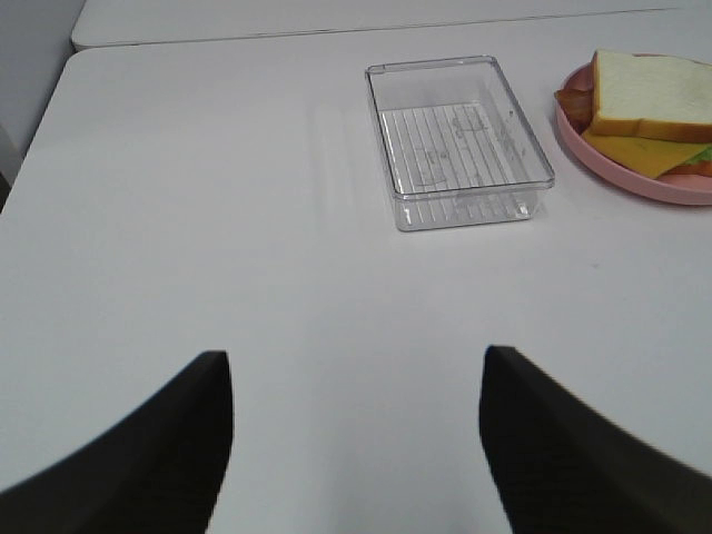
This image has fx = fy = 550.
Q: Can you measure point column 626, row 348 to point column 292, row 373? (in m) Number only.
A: 0.241
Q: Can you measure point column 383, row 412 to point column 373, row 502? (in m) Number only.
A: 0.057
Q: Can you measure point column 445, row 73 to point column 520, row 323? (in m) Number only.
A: 0.279
